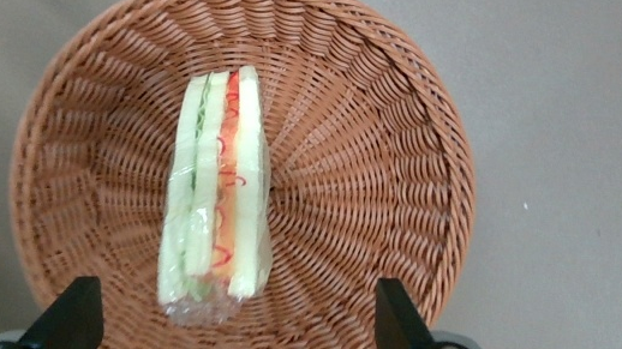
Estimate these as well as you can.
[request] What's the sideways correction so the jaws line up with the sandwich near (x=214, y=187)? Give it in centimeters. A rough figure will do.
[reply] left: 2 cm
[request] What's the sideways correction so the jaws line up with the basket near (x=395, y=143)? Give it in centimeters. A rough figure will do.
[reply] right: 10 cm
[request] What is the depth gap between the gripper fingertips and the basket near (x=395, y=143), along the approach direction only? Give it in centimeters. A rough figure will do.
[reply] ~17 cm
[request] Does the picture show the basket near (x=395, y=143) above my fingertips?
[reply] yes
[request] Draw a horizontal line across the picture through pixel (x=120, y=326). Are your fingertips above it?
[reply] yes
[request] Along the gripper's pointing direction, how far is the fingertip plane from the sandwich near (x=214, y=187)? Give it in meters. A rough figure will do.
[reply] ~0.09 m
